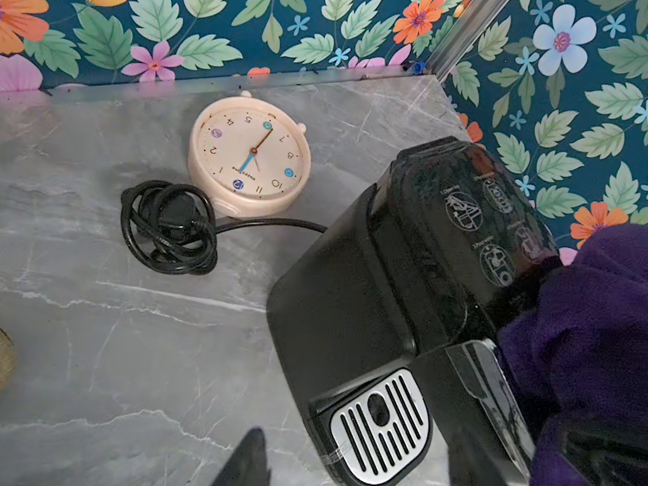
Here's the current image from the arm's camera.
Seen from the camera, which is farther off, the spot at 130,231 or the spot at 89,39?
spot at 89,39
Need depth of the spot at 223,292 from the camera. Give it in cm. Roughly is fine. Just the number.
40
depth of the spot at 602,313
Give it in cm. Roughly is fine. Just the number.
15
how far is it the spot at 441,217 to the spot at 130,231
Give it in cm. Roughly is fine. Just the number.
26
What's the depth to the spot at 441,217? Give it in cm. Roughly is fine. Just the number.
22
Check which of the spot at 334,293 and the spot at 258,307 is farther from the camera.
spot at 258,307
